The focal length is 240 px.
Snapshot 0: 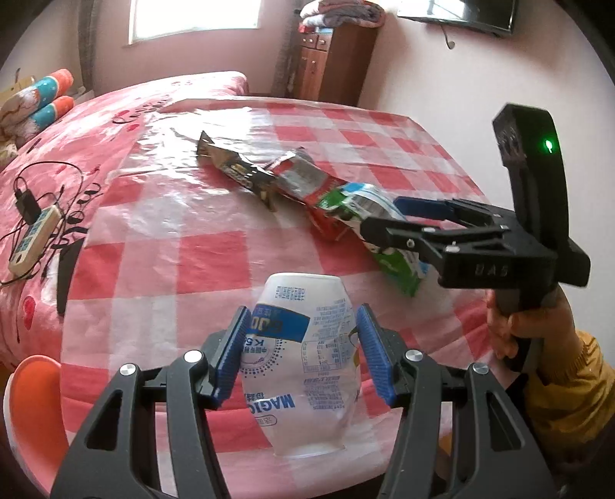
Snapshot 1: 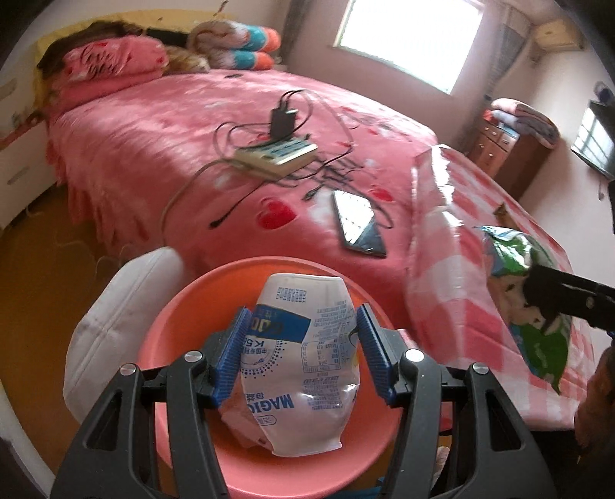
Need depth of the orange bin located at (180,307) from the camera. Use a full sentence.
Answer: The orange bin located at (180,307) has a depth from the camera of 16.2 cm.
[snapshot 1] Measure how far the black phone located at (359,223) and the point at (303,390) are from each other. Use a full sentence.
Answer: The point at (303,390) lies at a distance from the black phone located at (359,223) of about 27.3 cm.
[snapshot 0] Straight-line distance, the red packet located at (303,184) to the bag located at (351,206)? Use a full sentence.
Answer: From the red packet located at (303,184) to the bag located at (351,206) it is 6.1 cm.
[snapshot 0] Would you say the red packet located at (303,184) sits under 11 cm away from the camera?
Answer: No
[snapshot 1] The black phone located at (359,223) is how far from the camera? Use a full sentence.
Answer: The depth of the black phone located at (359,223) is 33.1 cm.
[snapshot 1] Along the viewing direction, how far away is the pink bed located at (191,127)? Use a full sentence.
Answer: In camera coordinates, the pink bed located at (191,127) has a depth of 46.0 cm.
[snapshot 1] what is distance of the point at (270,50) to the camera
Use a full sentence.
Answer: The photo places the point at (270,50) at a depth of 142.4 cm.
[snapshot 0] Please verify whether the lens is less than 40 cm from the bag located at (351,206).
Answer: Yes
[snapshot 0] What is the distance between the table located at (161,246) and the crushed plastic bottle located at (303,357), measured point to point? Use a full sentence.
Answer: The Euclidean distance from the table located at (161,246) to the crushed plastic bottle located at (303,357) measures 14.8 cm.
